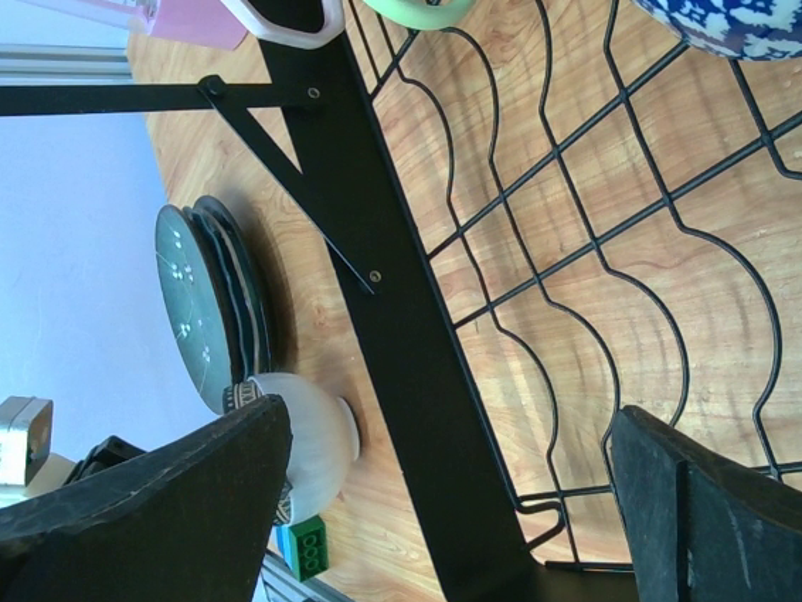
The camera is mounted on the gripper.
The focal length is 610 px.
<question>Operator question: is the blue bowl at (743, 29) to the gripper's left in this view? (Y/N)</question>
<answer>N.</answer>
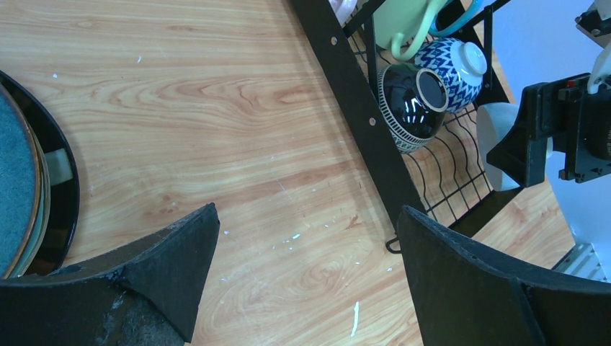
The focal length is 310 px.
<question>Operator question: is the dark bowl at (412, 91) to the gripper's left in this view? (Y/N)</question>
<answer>N.</answer>
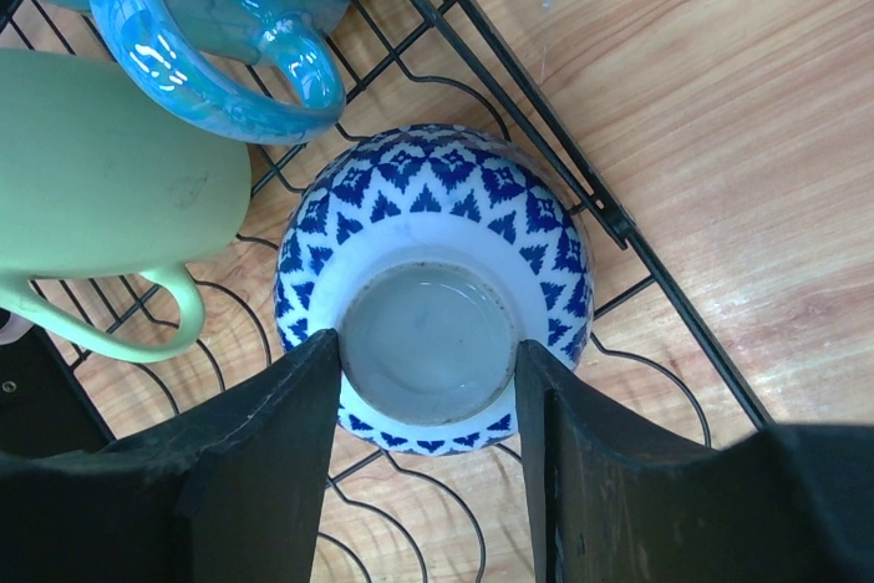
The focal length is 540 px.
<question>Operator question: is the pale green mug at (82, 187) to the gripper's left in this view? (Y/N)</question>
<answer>Y.</answer>
